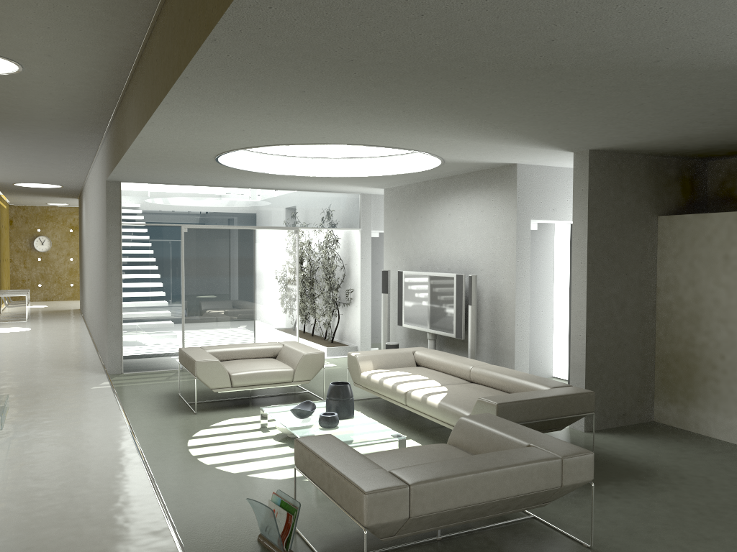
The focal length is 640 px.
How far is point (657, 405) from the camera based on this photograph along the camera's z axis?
21.3ft

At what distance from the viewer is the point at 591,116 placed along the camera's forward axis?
459 centimetres

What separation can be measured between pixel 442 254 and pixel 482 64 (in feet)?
16.7

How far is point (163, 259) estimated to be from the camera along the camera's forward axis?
9.20 m

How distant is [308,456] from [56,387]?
5639 millimetres

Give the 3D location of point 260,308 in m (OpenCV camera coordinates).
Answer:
(-1.66, 0.50, 9.81)

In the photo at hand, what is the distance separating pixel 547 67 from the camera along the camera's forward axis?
133 inches

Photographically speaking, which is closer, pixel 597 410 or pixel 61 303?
pixel 597 410

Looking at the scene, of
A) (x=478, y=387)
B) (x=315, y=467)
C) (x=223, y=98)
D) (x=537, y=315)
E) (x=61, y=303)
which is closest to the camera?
(x=315, y=467)

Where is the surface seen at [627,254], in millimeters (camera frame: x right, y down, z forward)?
(2563, -217, 6305)

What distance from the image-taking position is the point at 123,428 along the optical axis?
621 centimetres

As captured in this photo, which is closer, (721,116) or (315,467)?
(315,467)

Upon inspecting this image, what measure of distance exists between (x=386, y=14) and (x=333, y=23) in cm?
24

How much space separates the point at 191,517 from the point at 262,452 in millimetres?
1373

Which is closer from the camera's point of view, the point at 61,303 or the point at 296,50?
the point at 296,50

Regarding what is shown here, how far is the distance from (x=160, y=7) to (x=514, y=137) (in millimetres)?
2953

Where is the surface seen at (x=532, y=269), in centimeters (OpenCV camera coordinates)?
(188, -8, 732)

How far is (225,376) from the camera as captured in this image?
22.5 ft

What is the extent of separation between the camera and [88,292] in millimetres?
14124

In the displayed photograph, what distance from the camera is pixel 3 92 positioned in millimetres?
6351

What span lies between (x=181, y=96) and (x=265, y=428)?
3426 mm

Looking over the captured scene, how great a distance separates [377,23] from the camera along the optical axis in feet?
8.98

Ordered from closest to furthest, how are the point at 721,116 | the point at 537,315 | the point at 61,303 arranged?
1. the point at 721,116
2. the point at 537,315
3. the point at 61,303
